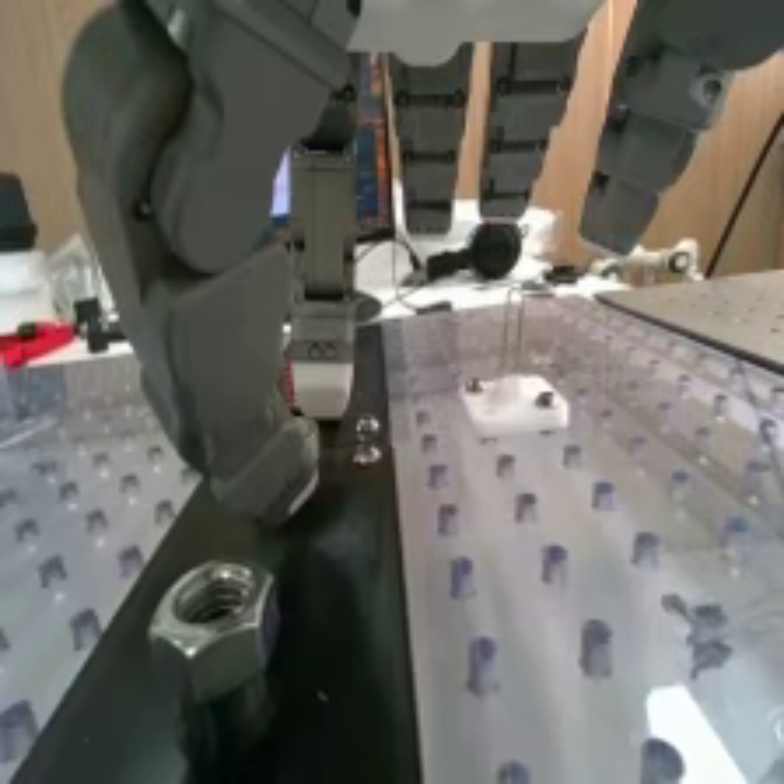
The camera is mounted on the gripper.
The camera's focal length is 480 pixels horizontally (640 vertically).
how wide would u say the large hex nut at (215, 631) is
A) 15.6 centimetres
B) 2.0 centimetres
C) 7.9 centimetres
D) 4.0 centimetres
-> B)
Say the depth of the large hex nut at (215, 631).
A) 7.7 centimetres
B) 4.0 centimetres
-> A)
